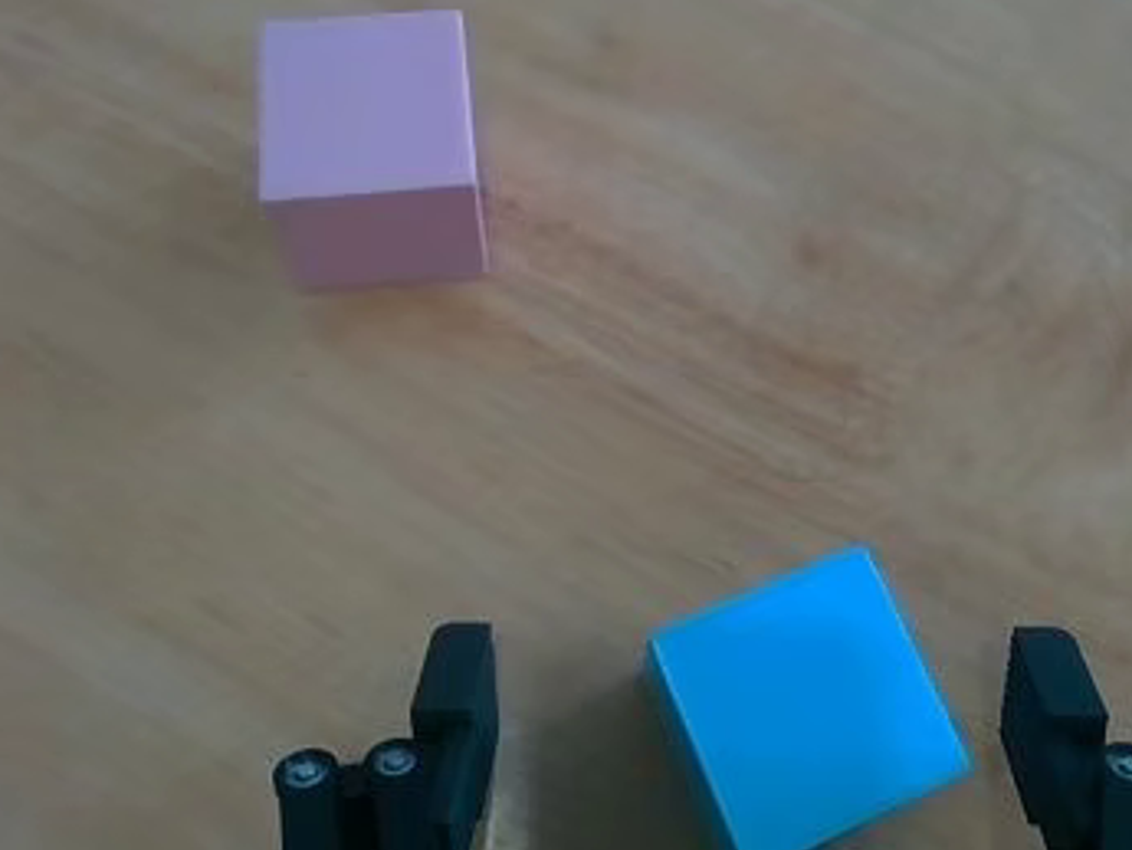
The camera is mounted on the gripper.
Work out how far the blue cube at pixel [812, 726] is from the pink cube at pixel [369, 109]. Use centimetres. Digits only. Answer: 10
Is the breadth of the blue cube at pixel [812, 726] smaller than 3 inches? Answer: yep
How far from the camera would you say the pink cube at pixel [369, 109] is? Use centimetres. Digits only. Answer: 18
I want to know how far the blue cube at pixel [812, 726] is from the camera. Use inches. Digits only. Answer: 6
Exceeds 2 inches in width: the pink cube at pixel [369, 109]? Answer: nope
